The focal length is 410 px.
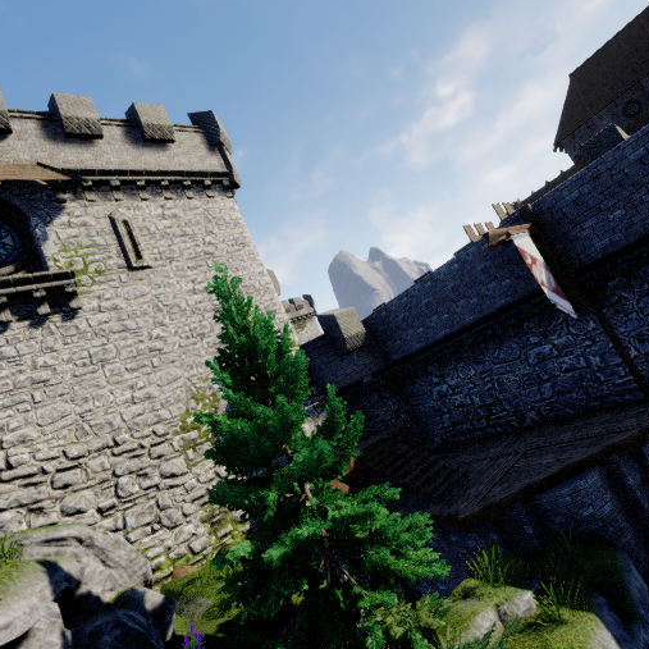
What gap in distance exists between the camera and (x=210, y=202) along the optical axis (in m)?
19.5

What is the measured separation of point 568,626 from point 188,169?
65.9ft

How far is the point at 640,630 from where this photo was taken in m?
6.71

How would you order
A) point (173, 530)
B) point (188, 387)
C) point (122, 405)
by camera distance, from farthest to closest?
point (188, 387), point (122, 405), point (173, 530)

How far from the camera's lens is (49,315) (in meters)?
14.2

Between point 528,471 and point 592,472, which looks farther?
point 528,471

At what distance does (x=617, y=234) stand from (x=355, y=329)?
10605 millimetres

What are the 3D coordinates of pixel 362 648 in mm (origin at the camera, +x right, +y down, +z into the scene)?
(606, 4896, 6466)

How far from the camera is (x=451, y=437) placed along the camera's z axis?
18.4m

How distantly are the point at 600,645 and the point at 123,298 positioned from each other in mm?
16100

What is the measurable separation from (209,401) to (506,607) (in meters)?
11.6

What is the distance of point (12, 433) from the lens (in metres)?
12.6

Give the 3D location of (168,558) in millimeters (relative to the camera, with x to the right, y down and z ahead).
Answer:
(-4515, 6803, 12672)

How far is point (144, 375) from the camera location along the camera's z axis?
1505 centimetres

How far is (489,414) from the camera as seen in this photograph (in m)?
16.6

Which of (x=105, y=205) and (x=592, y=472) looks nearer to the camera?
(x=592, y=472)

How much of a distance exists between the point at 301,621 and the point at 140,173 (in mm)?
17285

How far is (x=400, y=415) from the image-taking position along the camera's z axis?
19.4 meters

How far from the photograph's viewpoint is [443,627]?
7336 millimetres

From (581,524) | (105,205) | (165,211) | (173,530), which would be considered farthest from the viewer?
(165,211)

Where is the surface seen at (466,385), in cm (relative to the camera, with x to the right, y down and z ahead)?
(604, 256, 1713)

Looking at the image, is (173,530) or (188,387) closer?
(173,530)

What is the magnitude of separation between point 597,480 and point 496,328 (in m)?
6.56
